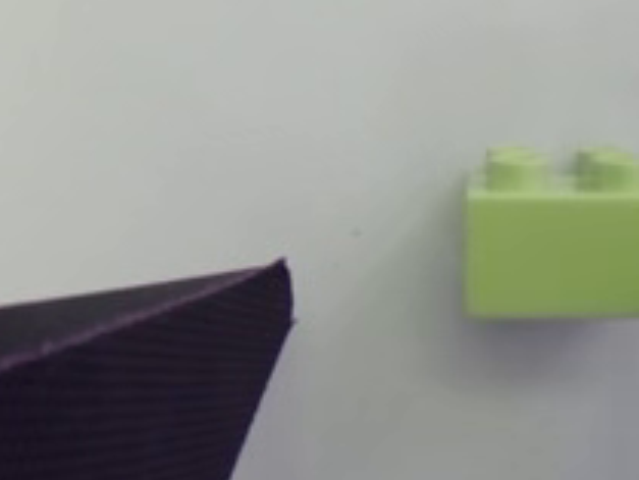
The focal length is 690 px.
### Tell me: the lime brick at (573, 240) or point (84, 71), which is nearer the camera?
The lime brick at (573, 240)

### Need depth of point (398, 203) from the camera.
13.2 cm

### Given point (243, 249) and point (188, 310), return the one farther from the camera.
Point (243, 249)

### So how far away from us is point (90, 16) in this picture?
13.9 cm

